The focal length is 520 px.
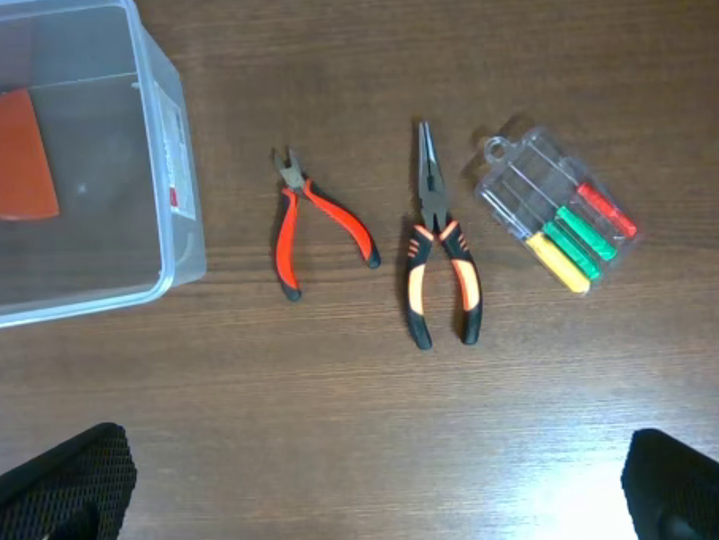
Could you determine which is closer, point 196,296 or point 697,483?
point 697,483

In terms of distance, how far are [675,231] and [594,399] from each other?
0.472 feet

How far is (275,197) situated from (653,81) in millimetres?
304

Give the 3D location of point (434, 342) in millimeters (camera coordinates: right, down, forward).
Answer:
(57, 55, 392)

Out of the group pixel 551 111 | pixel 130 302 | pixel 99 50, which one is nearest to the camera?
pixel 130 302

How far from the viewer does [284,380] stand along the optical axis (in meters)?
0.396

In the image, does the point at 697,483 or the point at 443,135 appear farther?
the point at 443,135

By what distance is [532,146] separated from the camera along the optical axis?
0.385 m

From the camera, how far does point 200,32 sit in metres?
0.396

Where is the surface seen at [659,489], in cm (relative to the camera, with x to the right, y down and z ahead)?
(4.9, 3.6, 8.2)

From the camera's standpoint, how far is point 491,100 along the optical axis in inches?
15.31

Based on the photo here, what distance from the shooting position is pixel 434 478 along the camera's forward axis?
39.3 cm

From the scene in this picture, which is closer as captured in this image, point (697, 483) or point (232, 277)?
point (697, 483)

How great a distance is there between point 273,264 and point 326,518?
7.81 inches

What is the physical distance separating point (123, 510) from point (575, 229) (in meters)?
0.356

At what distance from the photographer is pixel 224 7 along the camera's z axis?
395 millimetres

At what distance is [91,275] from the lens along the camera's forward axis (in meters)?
0.399

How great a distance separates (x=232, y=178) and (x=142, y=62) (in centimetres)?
11.6

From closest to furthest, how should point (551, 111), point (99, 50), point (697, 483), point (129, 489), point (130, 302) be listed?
1. point (697, 483)
2. point (129, 489)
3. point (130, 302)
4. point (99, 50)
5. point (551, 111)

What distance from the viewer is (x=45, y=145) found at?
15.68 inches

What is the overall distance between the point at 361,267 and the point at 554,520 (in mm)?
244

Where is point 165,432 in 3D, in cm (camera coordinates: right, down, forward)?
(-14.8, 12.4, 39.9)

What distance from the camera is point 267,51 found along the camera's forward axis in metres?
0.394
